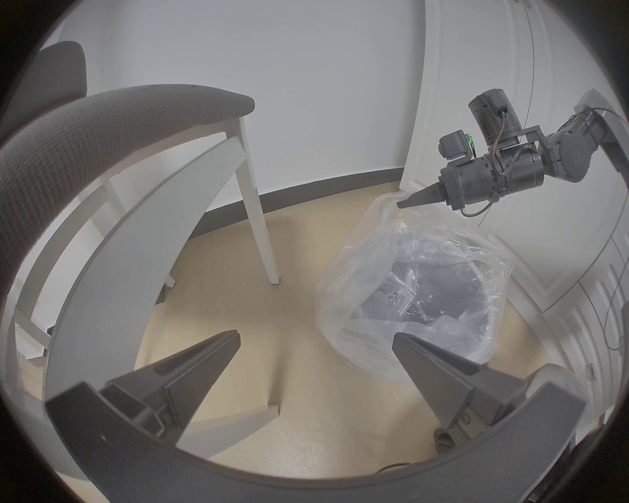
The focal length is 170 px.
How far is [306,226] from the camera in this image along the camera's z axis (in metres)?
0.667

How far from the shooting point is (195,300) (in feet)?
1.418

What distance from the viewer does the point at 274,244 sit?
0.598 meters

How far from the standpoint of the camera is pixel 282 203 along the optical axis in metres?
0.751

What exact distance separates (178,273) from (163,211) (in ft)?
1.873

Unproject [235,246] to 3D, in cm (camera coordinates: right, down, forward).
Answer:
(-29.0, -2.5, 59.3)

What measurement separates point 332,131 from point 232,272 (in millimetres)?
677

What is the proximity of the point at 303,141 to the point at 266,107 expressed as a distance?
197mm

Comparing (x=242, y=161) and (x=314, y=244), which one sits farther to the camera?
(x=314, y=244)

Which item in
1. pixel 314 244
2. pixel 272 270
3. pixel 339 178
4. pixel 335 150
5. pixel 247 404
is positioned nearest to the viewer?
pixel 247 404

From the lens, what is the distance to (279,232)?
25.43 inches

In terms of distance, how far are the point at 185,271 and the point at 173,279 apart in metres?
0.048

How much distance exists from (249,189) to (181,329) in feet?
1.369

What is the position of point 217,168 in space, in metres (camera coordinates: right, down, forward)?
(-0.101, -0.088, 0.151)

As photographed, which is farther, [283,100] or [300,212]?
[300,212]

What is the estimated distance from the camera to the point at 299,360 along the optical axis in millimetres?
343

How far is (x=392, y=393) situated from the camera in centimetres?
28.3

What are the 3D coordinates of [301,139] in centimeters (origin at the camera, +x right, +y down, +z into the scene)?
(-5.0, -44.6, 59.8)

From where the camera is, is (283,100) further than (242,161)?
Yes

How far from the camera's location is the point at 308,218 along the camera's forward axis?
70.7 centimetres

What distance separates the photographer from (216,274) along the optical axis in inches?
19.76

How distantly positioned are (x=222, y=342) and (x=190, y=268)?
1.919 feet

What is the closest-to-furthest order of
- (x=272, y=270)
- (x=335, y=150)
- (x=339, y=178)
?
(x=272, y=270) < (x=335, y=150) < (x=339, y=178)
